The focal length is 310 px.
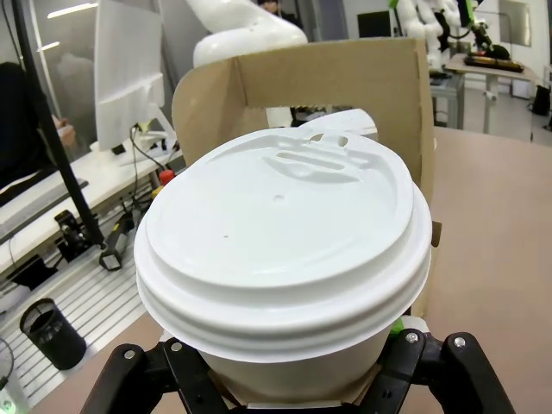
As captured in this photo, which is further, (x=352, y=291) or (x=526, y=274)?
(x=526, y=274)

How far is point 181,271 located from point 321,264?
3.1cm

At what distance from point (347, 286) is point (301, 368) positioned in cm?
2.7

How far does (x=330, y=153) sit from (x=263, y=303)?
2.25 inches

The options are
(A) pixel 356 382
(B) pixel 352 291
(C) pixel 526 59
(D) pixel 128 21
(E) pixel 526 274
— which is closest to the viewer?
(B) pixel 352 291

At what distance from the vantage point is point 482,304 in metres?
0.239

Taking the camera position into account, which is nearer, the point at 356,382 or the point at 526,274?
the point at 356,382

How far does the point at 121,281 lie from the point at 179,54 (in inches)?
133.89

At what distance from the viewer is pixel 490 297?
0.798 ft

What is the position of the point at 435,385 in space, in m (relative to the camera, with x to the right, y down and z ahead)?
(0.057, 0.060, 0.090)

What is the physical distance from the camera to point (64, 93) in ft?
7.351

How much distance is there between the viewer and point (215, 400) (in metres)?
0.076

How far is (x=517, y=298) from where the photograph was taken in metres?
0.231

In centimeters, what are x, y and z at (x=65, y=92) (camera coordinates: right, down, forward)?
(-189.5, -110.1, 225.2)

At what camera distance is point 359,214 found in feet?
0.256

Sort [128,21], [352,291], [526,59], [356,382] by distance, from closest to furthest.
[352,291] → [356,382] → [128,21] → [526,59]

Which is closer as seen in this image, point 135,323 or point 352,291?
point 352,291

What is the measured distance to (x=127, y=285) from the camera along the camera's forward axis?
57.5cm

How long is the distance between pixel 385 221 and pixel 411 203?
1.0 cm

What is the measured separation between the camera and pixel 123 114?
702mm

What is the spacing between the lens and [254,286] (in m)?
0.063

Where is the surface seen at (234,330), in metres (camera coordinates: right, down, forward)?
(-0.009, 0.024, 0.063)

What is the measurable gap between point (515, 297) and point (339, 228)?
279 mm
